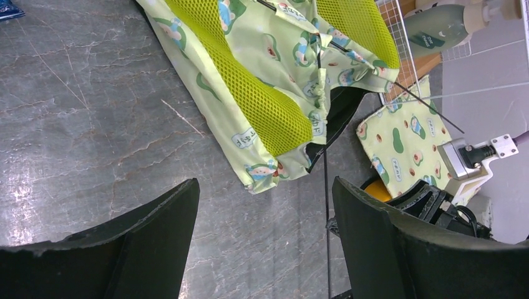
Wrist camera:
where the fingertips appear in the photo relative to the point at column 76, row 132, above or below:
below
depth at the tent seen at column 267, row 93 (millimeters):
321
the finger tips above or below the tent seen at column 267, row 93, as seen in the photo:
below
